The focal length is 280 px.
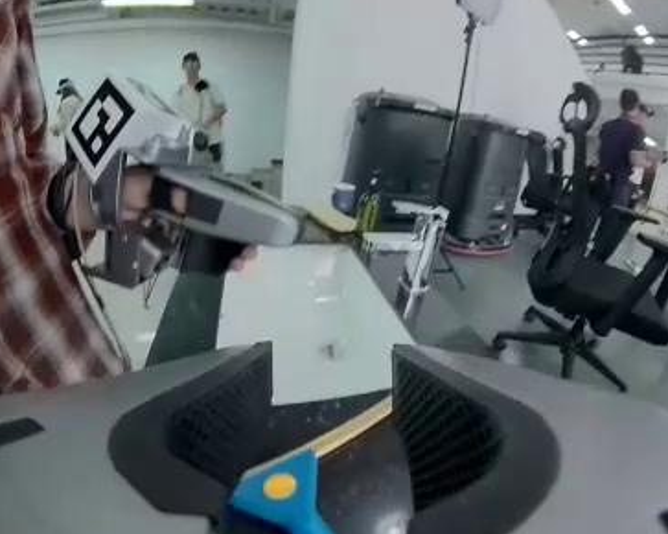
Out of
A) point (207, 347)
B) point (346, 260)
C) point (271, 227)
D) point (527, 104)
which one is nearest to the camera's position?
point (271, 227)

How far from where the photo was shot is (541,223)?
8.740ft

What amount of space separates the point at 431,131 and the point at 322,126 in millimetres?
687

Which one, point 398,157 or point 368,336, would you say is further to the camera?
point 398,157

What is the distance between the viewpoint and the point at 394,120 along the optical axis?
1.368m

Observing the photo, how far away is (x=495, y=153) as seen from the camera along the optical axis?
168.4 centimetres

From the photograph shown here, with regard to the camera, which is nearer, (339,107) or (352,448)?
(352,448)

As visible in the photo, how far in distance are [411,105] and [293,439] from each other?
1492 millimetres

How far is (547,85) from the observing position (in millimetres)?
2193

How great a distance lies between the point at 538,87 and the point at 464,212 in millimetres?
1906

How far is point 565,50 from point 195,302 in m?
4.176

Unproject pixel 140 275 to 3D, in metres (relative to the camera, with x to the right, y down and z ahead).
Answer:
(-0.158, 0.012, 0.202)

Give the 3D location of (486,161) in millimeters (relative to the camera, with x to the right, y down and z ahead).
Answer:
(1066, -697, 1689)

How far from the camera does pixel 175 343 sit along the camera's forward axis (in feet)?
1.160

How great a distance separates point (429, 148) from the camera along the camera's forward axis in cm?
147.1

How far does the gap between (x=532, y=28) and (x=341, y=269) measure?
3.385 metres

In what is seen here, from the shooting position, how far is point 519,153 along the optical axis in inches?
68.25

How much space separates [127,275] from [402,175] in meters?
1.537

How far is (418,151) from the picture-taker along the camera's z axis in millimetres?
1473

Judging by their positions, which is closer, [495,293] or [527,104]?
[495,293]

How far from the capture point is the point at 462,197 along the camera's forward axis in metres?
1.911

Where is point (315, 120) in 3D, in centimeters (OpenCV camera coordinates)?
(-8.2, -65.7, 113.6)

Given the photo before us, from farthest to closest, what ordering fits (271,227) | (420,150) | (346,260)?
(420,150)
(346,260)
(271,227)
